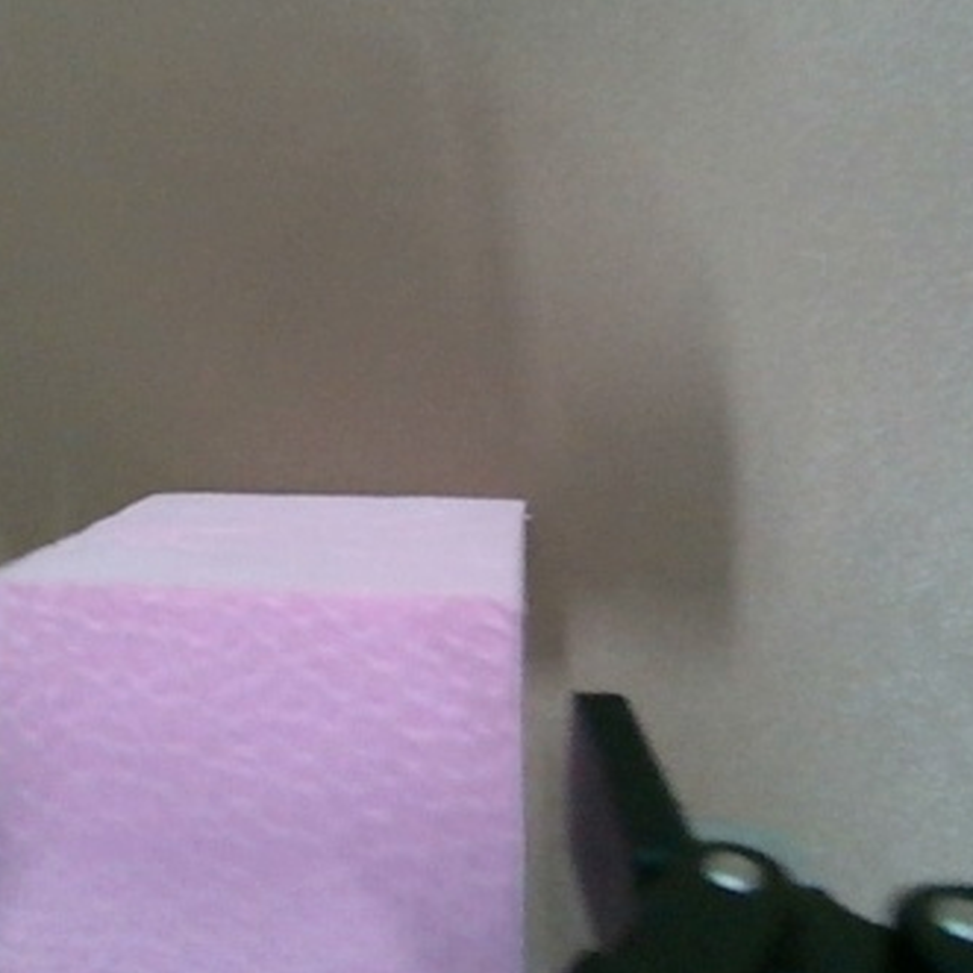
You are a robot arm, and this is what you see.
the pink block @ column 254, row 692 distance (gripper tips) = 5.7 cm
